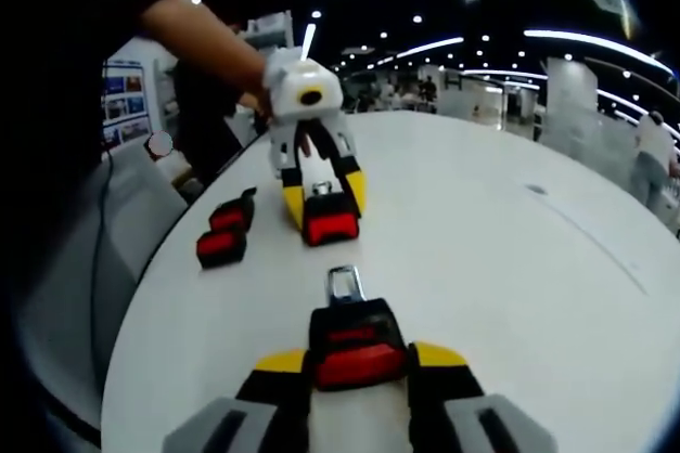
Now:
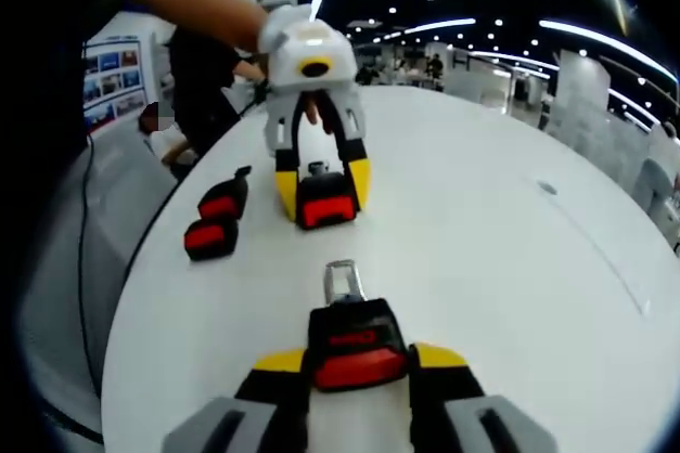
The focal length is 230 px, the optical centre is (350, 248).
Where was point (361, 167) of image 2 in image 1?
[357, 178]
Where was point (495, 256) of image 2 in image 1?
[489, 251]
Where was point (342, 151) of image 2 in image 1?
[337, 168]
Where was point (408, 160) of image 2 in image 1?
[403, 176]
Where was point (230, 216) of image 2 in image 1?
[239, 227]
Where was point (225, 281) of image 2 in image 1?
[234, 285]
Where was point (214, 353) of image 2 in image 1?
[221, 348]
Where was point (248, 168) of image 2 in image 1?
[254, 189]
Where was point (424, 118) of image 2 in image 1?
[418, 138]
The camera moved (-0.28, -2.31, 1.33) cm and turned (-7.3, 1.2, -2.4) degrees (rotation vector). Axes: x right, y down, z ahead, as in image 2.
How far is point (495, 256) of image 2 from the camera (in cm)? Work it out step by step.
Same point in image 1: (489, 251)
Lens distortion: too large to triangulate
Depth: about 17.7 cm
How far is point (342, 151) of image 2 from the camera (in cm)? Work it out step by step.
Same point in image 1: (337, 168)
Lens distortion: too large to triangulate
Depth: about 20.4 cm
